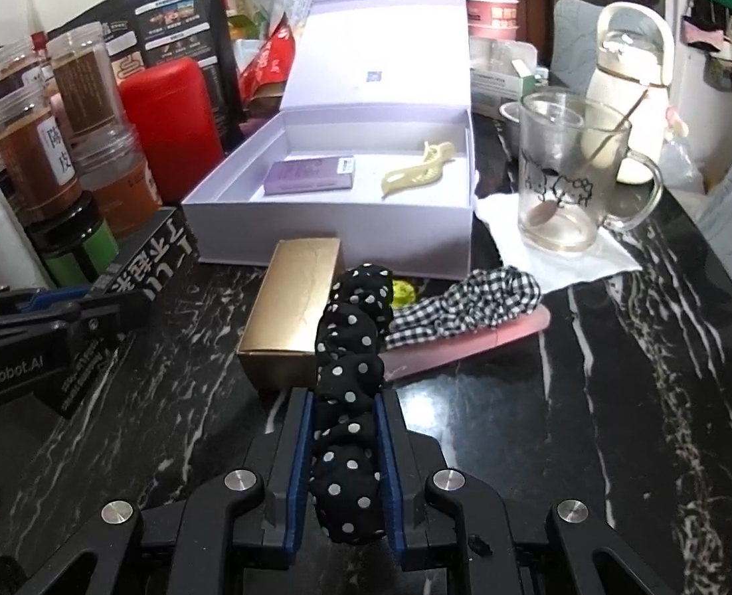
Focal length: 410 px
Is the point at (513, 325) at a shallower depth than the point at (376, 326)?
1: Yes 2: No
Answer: 2
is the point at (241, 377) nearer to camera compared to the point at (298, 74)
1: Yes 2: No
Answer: 1
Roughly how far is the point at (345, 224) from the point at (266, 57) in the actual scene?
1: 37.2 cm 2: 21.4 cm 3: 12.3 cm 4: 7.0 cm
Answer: 1
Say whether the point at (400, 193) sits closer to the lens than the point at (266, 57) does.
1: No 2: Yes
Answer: 2
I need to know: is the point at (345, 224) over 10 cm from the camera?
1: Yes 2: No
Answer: 1
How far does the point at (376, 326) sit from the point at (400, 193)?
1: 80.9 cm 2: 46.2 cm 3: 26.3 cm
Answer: 3
